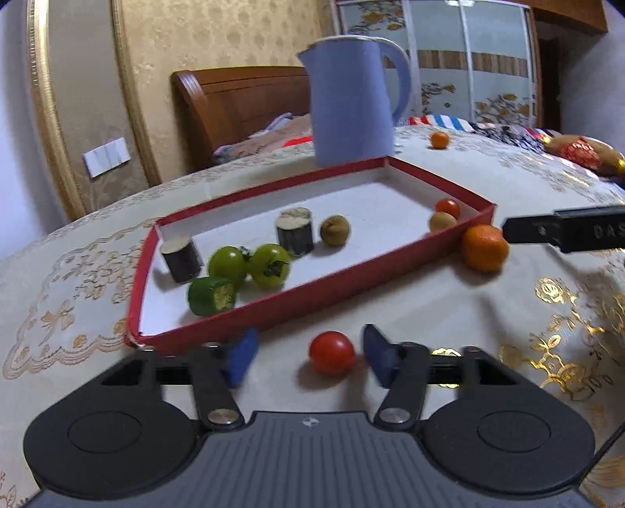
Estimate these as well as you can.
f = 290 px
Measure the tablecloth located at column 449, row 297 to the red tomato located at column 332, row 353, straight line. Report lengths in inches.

~4 in.

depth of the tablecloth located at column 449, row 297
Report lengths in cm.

~20 cm.

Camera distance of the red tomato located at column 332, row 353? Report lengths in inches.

~6 in.

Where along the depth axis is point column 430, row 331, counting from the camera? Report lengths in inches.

~7 in.

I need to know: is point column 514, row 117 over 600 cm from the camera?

Nope.

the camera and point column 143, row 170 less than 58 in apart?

Yep.

